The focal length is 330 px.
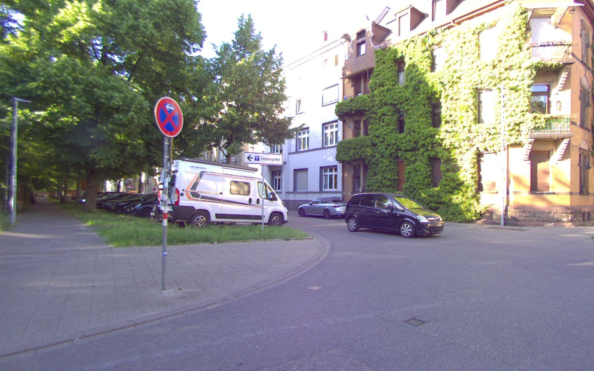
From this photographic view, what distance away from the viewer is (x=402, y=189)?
2107 cm

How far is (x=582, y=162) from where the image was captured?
1827 cm

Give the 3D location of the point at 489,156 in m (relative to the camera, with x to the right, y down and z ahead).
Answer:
(10.55, -1.52, 17.59)

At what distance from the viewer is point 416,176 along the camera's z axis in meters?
20.3

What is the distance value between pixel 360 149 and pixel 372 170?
1.72 m

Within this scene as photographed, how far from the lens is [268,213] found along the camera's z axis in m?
14.2

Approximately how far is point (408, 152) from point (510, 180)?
610cm

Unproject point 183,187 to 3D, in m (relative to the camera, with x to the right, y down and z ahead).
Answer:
(-4.05, 0.08, 11.79)

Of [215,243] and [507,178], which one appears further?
[507,178]

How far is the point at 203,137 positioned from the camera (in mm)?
17589

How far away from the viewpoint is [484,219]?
57.0 feet

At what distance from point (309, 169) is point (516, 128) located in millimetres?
16803

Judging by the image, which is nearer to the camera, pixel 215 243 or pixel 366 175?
pixel 215 243

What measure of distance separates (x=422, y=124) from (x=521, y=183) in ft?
20.7

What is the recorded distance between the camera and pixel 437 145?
763 inches

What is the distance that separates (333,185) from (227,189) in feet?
52.6

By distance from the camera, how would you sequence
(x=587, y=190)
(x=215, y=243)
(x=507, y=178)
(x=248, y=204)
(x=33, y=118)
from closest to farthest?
(x=215, y=243) → (x=248, y=204) → (x=33, y=118) → (x=507, y=178) → (x=587, y=190)

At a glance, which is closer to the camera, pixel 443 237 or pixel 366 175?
pixel 443 237

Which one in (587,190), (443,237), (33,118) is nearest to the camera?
(443,237)

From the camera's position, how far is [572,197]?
55.2 feet

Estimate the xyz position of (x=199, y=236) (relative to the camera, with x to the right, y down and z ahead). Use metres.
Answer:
(-2.83, 1.42, 9.60)

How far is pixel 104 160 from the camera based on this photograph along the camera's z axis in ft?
52.1

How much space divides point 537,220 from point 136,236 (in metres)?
18.1
